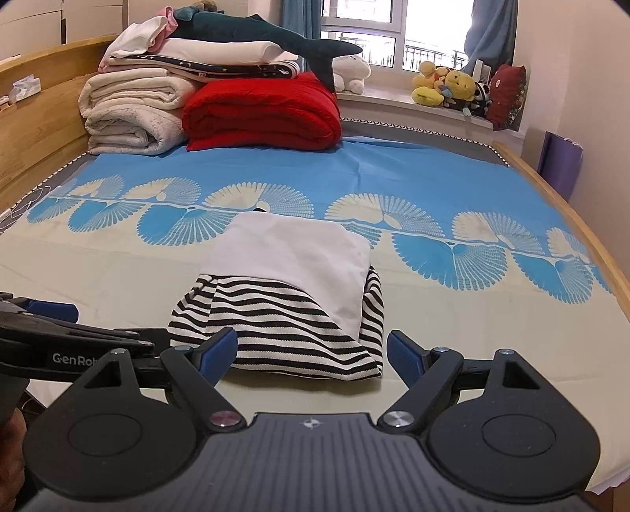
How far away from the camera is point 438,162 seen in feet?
3.22

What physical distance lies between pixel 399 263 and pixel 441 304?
118 millimetres

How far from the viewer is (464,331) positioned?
0.41 m

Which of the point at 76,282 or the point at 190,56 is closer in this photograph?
the point at 76,282

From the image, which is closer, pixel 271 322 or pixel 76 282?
pixel 271 322

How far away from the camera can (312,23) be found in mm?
1540

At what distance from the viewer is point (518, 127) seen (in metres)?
1.17

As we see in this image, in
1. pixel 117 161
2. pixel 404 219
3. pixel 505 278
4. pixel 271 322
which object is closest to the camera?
pixel 271 322

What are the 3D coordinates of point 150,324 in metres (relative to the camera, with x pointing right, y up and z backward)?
(-0.248, -0.093, -0.401)

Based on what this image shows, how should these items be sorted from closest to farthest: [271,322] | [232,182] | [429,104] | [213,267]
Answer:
[271,322]
[213,267]
[232,182]
[429,104]

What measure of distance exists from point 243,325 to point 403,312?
24.5 centimetres

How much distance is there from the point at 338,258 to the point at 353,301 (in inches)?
2.88

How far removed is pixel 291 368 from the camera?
0.33 meters

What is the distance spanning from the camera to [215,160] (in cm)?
92.7

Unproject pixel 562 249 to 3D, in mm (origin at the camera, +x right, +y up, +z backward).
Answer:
(696, 41, -591)

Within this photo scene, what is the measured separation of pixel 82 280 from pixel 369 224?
0.64m

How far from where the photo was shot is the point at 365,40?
175.5cm

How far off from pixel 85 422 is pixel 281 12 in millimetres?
2278

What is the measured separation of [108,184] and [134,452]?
1066mm

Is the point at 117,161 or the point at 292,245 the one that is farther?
the point at 117,161

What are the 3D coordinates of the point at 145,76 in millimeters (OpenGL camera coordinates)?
(-682, 774, -886)

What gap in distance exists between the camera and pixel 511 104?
1093 millimetres

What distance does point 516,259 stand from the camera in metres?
0.56
